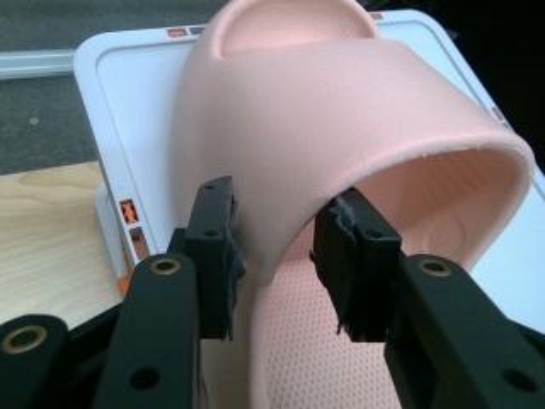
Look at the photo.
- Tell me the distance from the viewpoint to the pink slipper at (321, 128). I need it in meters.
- about 0.104 meters
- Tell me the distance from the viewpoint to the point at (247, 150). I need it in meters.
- about 0.113 meters
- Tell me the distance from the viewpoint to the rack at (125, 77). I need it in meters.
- about 0.167 meters
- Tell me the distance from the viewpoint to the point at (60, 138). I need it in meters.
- about 0.959 meters
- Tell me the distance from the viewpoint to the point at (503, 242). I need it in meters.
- about 0.212 meters
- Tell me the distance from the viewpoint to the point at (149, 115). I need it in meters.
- about 0.164 meters
